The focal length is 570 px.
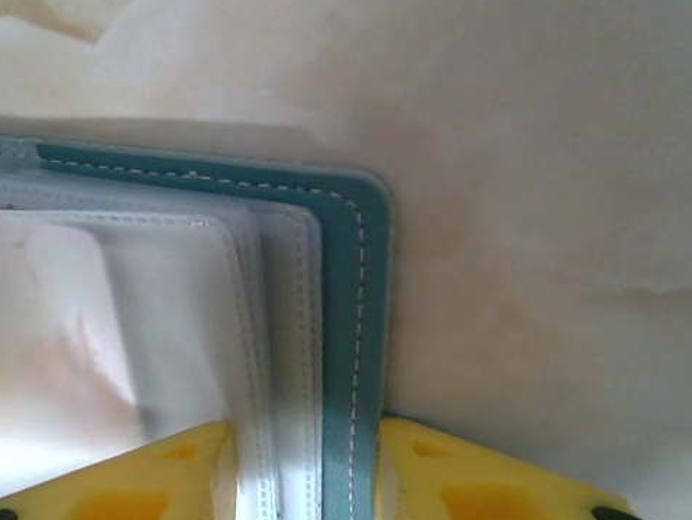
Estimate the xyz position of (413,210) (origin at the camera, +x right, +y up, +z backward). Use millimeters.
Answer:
(9, 7, -77)

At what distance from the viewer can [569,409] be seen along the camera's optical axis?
8.4 centimetres

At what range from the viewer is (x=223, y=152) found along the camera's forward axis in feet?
0.265

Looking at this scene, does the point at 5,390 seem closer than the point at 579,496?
No

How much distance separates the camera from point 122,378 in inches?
3.54

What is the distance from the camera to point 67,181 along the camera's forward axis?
0.278 ft

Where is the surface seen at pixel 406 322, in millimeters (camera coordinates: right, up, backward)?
(9, -9, -85)

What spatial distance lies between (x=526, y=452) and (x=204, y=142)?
0.067 metres

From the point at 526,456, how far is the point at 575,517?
1.01 inches

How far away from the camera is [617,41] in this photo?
2.42 inches

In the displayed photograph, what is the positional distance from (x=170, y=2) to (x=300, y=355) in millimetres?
53

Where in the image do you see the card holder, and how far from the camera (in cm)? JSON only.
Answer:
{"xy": [346, 255], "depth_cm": 7.8}

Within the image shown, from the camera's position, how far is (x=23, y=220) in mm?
82

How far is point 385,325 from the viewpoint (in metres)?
0.083

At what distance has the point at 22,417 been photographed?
9.9 centimetres

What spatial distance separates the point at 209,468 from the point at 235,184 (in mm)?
38

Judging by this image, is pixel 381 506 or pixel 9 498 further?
pixel 381 506
